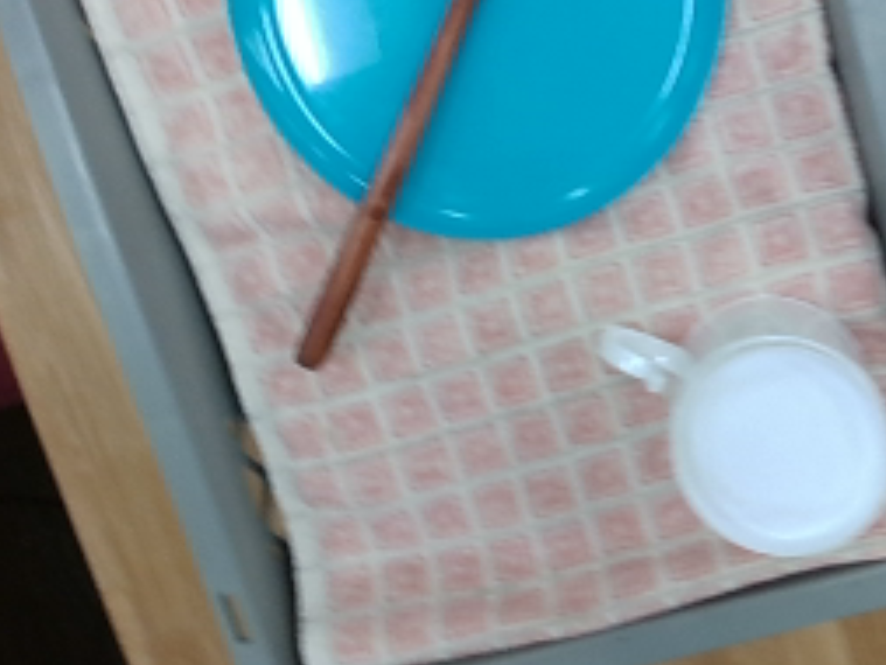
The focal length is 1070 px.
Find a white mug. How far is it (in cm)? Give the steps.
Pixel: (782, 428)
Edge pixels: (673, 469), (857, 360)
Size in pixels = sqrt((857 - 673)**2 + (469 - 360)**2) = 214 px
Real size ~ 6.5 cm
Distance from the camera = focal length * real size / size in pixels = 1070 * 6.5 / 214 = 32.5 cm
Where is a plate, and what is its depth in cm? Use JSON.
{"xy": [586, 57], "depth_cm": 38.6}
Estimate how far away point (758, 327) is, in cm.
35.5
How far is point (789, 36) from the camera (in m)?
0.378
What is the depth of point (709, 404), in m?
0.331
